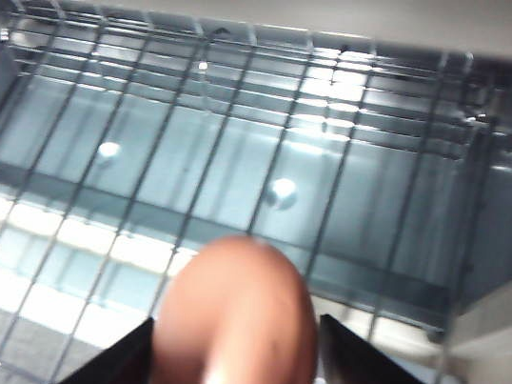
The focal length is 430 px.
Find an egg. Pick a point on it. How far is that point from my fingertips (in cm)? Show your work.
Where the fingertips would meet: at (241, 330), depth ≈ 12.3 cm
Egg: at (235, 333), depth ≈ 9.9 cm
Ahead = object depth − fingertip depth = 9.9 − 12.3 = -2.4 cm
Right of the fingertips ≈ -0.2 cm
Down from the fingertips ≈ -0.5 cm
Straight-line distance = √(ahead² + right² + down²) = √((-2.4)² + (-0.2)² + (-0.5)²) = 2.5 cm
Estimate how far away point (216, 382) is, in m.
0.095
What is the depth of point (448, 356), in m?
0.165
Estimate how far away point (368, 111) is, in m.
0.227
